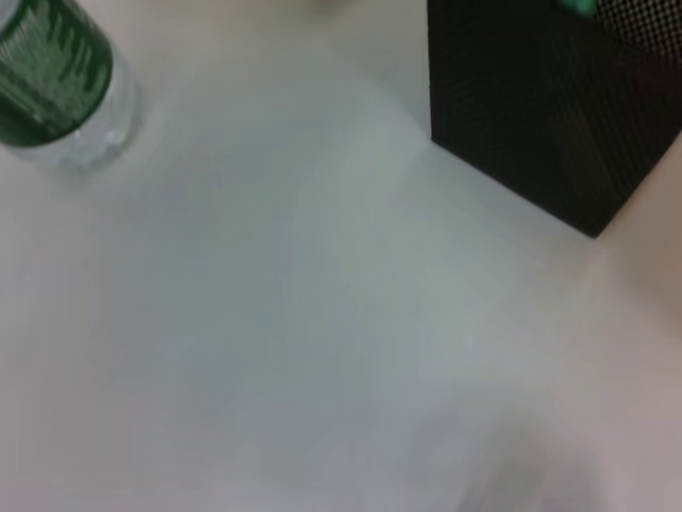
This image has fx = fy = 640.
Is the pen holder at (554,107) nearer to the point the photo was taken from than the spot at pixel (12,125)? (yes/no) Answer: Yes
Which of the two, the spot at pixel (435,25) or the spot at pixel (33,484), is further from the camera? Answer in a sentence. Answer: Between the spot at pixel (435,25) and the spot at pixel (33,484), the object deeper in the scene is the spot at pixel (33,484).
how far away is the bottle at (53,75) from the camera in this shot
Answer in a sentence. Answer: The z-distance from the camera to the bottle at (53,75) is 0.21 metres.
How far is the spot at pixel (648,44) from me, looking through this camera? Answer in a sentence. Answer: Looking through the camera, the spot at pixel (648,44) is about 0.14 metres away.
Would you say the spot at pixel (116,445) sits under 0.097 metres away from the camera? (yes/no) Answer: No
what depth is the spot at pixel (642,299) at
Answer in a sentence. Answer: In camera coordinates, the spot at pixel (642,299) has a depth of 0.22 metres.
From where this photo was taken, how far away is the spot at pixel (647,334)? Answer in a sentence. Answer: The distance between the lens and the spot at pixel (647,334) is 0.22 metres.
